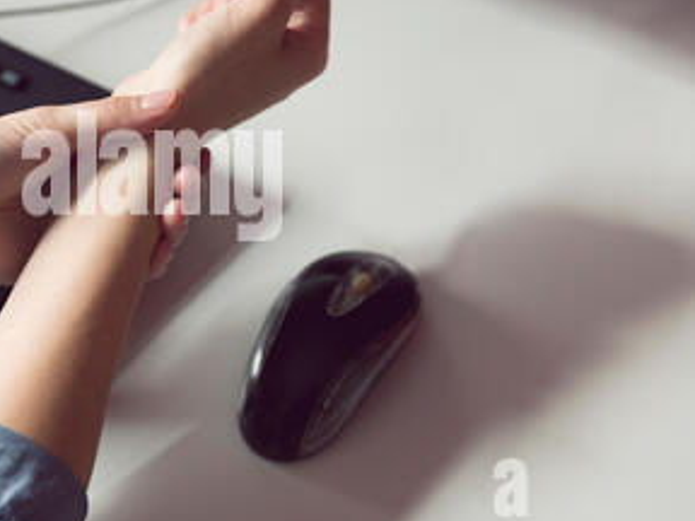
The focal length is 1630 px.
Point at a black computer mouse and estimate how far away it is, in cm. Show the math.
Pixel: (324, 350)
Edges: (257, 452), (387, 259)
Apparent size = sqrt((387 - 257)^2 + (452 - 259)^2) = 233 px
Actual size: about 10.0 cm
Depth = focal length * actual size / apparent size = 1630 * 10.0 / 233 = 70.0 cm
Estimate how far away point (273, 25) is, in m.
0.764
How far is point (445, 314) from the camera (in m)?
0.734
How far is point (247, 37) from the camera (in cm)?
76.2
